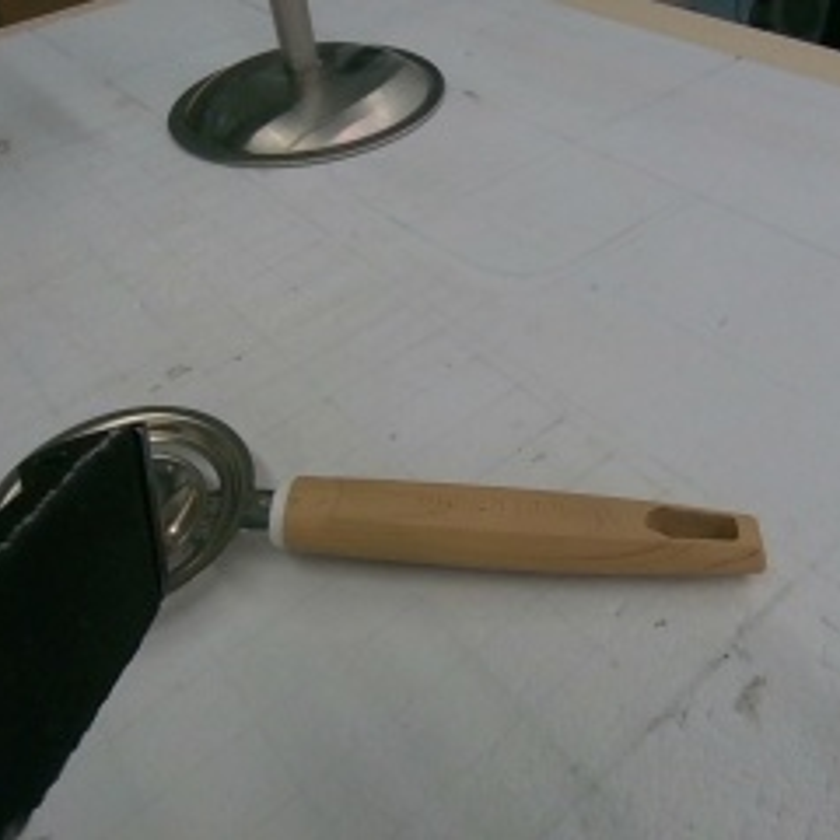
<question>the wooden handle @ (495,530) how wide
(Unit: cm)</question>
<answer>1.9</answer>
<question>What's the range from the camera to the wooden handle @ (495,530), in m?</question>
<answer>0.186</answer>
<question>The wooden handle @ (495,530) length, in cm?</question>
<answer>11.8</answer>
